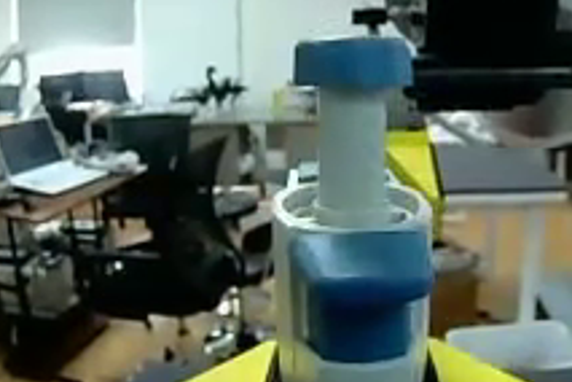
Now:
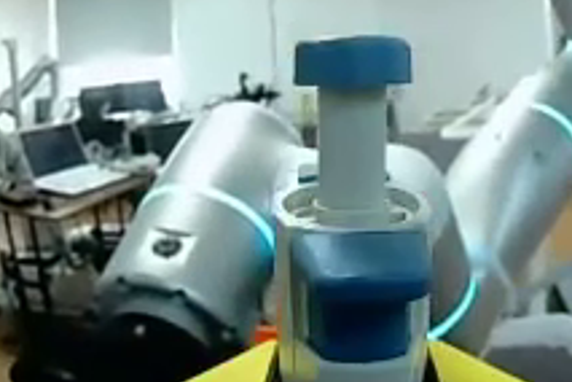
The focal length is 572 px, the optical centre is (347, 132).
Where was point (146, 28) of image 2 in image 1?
[107, 16]
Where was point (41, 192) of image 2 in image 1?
[18, 190]
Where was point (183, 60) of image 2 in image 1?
[146, 50]
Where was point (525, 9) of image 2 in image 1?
hidden
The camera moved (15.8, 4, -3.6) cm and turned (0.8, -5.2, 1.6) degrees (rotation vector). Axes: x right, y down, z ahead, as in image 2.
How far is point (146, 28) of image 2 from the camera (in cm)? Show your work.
In image 1: (107, 16)
Lens distortion: too large to triangulate
Depth ≈ 560.5 cm
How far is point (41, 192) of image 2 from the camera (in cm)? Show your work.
In image 1: (18, 190)
Lens distortion: too large to triangulate
Depth ≈ 202.7 cm
